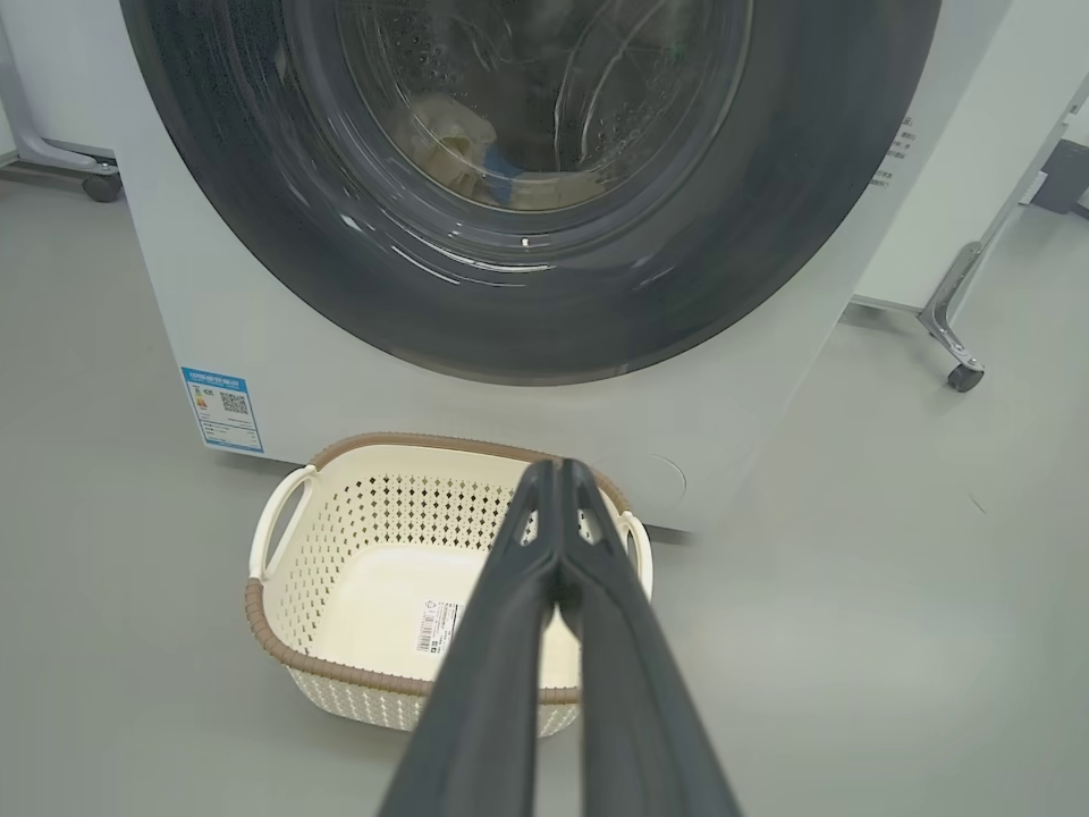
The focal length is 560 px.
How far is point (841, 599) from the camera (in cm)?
64.3
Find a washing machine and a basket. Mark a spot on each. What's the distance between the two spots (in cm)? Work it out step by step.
Washing machine: pixel (514, 213), depth ≈ 45.4 cm
Basket: pixel (357, 594), depth ≈ 54.5 cm
Gap across the image ≈ 38.1 cm
Depth gap = 54.5 - 45.4 = 9.1 cm
Distance = √(gap across the image² + depth gap²) = √(38.1² + 9.1²) = 39.2 cm
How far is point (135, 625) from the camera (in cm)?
49.1
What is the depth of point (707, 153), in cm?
38.0
